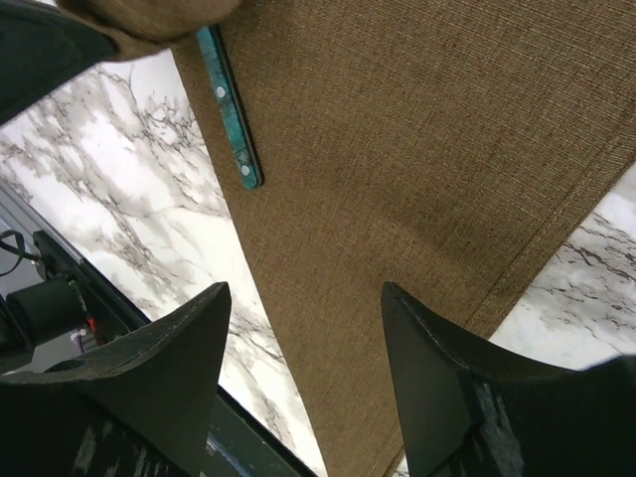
Q: How far away is the brown napkin at pixel (x=144, y=27) from the hand's fingertips, in centimetres?
A: 13.0 cm.
Q: From the wrist camera view, how far is the teal handle at pixel (x=211, y=44) from the fingertips, in centimetres?
A: 15.3 cm.
